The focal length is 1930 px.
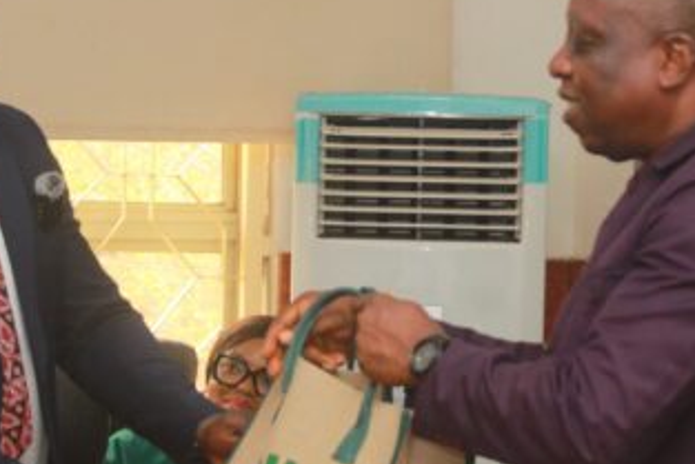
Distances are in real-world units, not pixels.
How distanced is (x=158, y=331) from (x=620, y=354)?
2.81 m

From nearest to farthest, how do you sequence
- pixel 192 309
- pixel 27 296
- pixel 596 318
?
pixel 596 318, pixel 27 296, pixel 192 309

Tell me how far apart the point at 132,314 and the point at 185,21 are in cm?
189

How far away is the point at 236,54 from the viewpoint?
438 centimetres

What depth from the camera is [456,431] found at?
1.94 metres

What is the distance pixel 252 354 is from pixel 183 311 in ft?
3.32

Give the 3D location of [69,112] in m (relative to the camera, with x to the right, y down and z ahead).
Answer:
(-0.62, -0.27, 4.31)

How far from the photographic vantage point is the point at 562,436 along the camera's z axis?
6.12 ft

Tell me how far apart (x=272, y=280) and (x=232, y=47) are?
0.56 m

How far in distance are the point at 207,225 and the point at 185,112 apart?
0.32 metres

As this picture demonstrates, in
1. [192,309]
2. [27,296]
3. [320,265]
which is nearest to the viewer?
[27,296]

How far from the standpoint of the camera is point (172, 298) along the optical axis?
4.55m

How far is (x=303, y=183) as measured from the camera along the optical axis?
153 inches

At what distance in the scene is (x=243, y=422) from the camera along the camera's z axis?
94.7 inches

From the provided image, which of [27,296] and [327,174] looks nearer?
[27,296]

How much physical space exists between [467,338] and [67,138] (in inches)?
90.5

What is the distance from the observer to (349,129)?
3.85 metres

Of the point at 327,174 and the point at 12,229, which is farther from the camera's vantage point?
the point at 327,174

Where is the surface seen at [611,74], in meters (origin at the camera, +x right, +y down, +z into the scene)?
(0.28, -0.16, 2.03)

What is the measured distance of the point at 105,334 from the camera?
8.27 ft

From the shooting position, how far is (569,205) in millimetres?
4530

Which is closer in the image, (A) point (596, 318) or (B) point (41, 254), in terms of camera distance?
(A) point (596, 318)

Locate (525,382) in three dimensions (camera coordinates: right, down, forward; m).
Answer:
(0.17, 0.15, 1.90)
